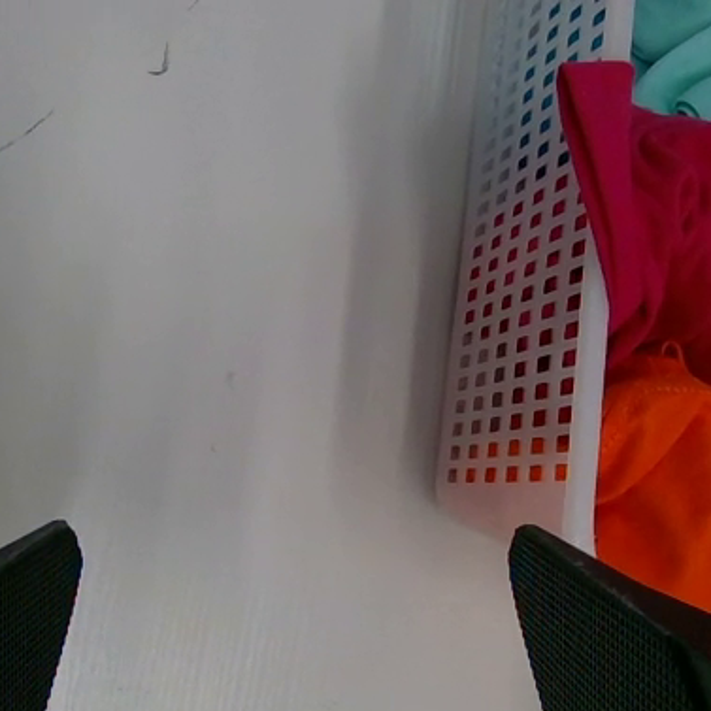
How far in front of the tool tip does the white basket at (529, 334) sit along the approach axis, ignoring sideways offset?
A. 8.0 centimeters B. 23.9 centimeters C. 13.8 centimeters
C. 13.8 centimeters
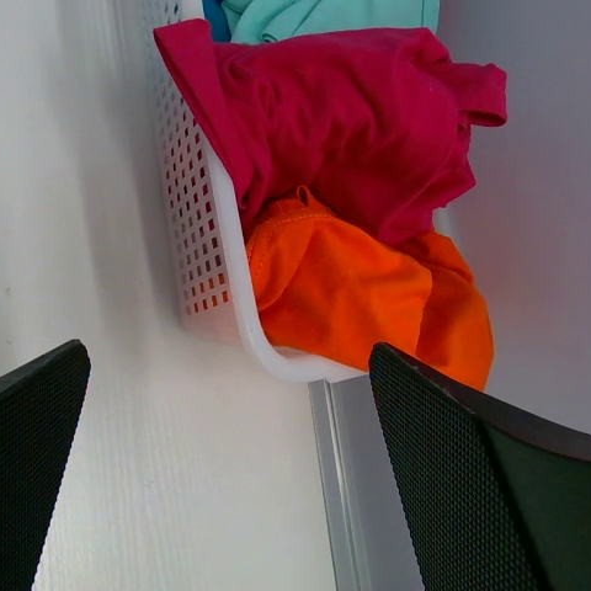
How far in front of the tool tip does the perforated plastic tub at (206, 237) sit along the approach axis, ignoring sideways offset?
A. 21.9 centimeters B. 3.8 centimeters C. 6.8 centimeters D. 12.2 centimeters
D. 12.2 centimeters
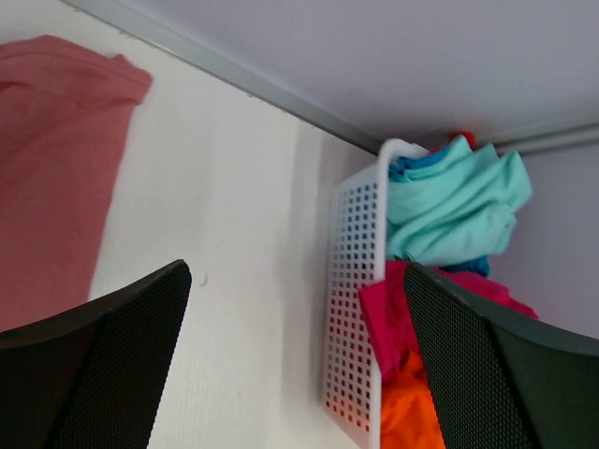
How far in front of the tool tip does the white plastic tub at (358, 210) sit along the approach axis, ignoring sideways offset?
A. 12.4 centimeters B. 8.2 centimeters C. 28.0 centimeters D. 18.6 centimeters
D. 18.6 centimeters
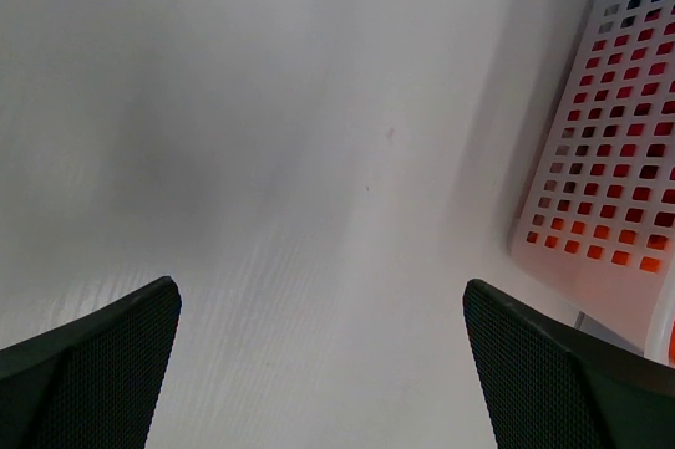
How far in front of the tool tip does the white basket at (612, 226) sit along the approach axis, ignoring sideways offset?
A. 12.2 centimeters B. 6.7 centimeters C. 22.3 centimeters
B. 6.7 centimeters
